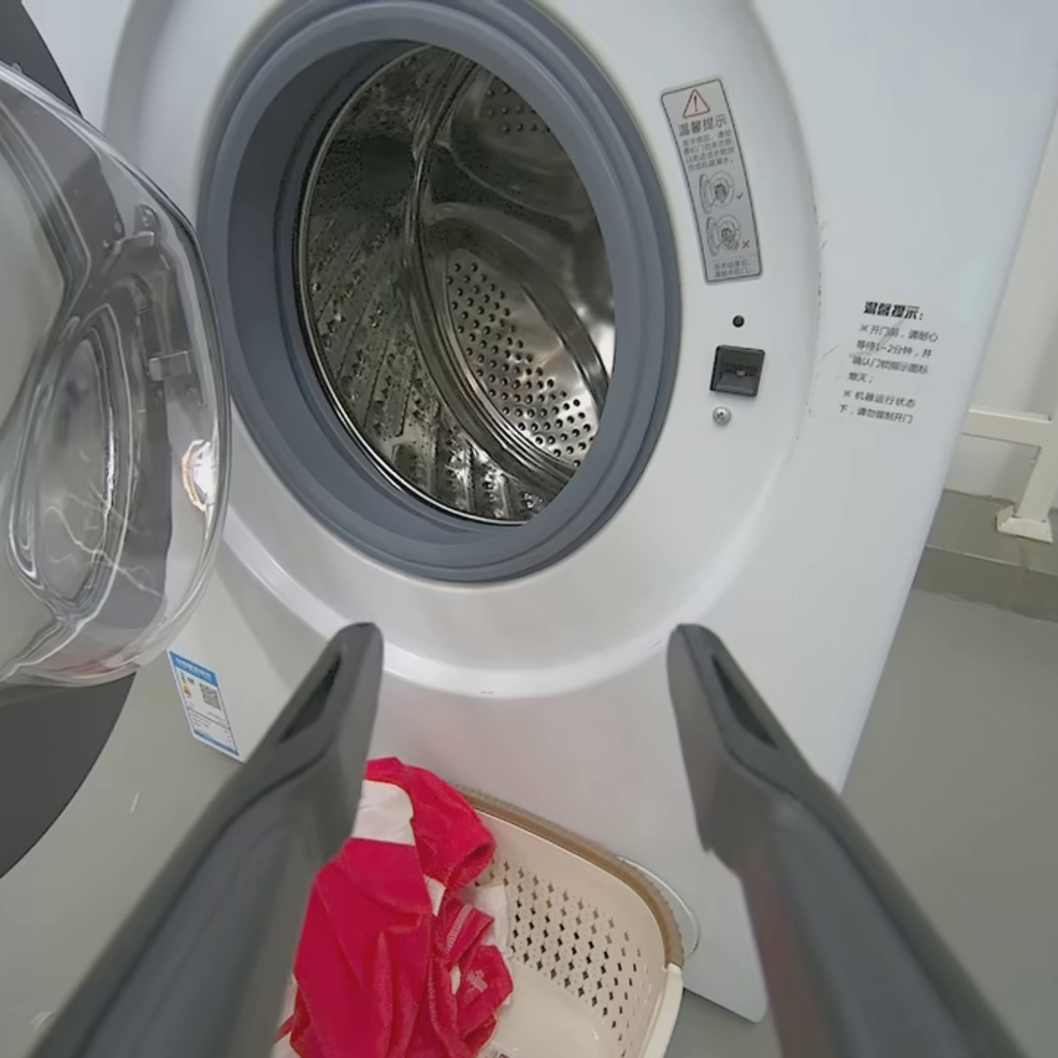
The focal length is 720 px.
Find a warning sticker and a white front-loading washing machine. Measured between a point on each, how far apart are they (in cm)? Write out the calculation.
Warning sticker: pixel (713, 185), depth ≈ 31.8 cm
White front-loading washing machine: pixel (883, 177), depth ≈ 27.1 cm
Difference across the image ≈ 5.6 cm
Depth difference = 31.8 − 27.1 = 4.7 cm
Distance = √(difference across the image² + depth difference²) = √(5.6² + 4.7²) = 7.3 cm
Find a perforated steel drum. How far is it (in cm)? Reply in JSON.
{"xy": [457, 294], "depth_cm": 82.1}
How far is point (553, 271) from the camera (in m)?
0.750
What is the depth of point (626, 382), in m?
0.374
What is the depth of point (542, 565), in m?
0.464
